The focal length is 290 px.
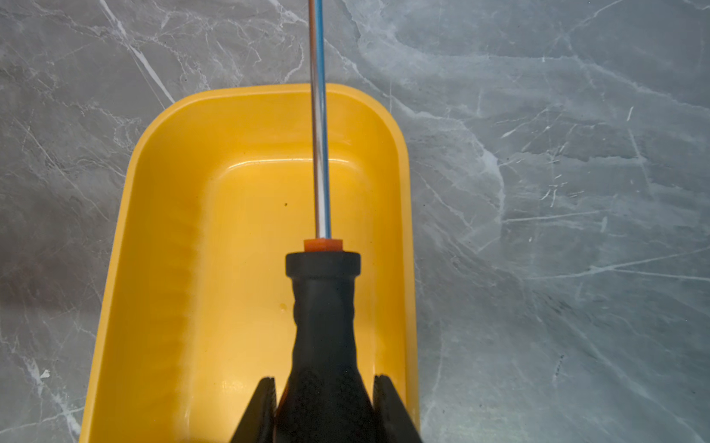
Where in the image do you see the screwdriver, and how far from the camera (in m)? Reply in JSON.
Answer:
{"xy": [322, 316], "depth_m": 0.086}

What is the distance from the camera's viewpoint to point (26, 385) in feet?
0.663

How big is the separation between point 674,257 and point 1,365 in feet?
1.622

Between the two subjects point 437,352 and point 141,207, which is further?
point 437,352

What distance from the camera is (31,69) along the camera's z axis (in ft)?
0.892

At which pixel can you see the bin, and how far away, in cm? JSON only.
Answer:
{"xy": [152, 289], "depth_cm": 17.4}

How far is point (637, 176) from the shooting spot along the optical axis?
0.217m

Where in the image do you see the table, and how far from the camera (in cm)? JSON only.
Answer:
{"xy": [577, 200], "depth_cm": 21.5}

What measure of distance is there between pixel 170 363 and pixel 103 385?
0.148 feet

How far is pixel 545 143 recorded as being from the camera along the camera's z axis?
8.89 inches

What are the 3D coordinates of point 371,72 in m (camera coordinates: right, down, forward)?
(0.013, -0.118, 0.249)

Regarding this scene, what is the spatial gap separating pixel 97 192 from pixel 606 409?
1.315ft

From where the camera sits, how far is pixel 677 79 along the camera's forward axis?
0.232 m

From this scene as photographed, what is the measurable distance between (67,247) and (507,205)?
0.354 metres

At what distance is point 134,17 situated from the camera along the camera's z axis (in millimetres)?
279

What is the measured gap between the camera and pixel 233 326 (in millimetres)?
202

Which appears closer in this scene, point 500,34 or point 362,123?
point 362,123

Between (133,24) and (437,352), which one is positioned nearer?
(437,352)

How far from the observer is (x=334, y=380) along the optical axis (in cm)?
7.9

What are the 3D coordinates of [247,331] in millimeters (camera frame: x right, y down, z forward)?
(-78, 74, 201)
